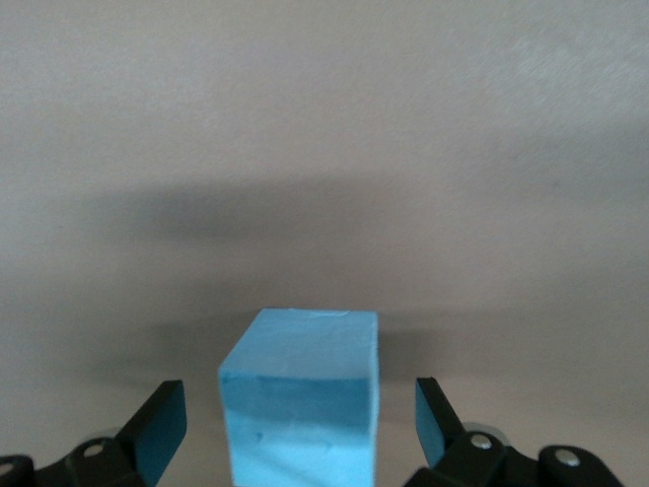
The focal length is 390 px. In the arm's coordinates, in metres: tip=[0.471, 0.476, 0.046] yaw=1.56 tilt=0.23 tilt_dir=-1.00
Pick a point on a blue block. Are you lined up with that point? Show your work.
Blue block: pixel (300, 395)
Going straight down, the gripper lands at: (301, 387)
Gap right in the image ~ 0.005 m
Gap up in the image ~ 0.010 m (as if seen from straight overhead; perspective puts the point's pixel below the landing spot)
Image right, in the arm's axes = (cos(yaw), sin(yaw)) = (cos(1.56), sin(1.56)) = (0.011, 1.000)
Image up, in the arm's axes = (-sin(yaw), cos(yaw)) = (-1.000, 0.011)
Move = gap right * image right + gap up * image up = 0.005 * (0.011, 1.000) + 0.010 * (-1.000, 0.011) = (-0.010, 0.005) m
New position = tip + move = (0.471, 0.476) + (-0.010, 0.005) = (0.461, 0.481) m
Distance to move = sqrt((-0.010)**2 + 0.005**2) = 0.011 m
Lined up (within 0.02 m)? 0.011 < 0.02, so yes
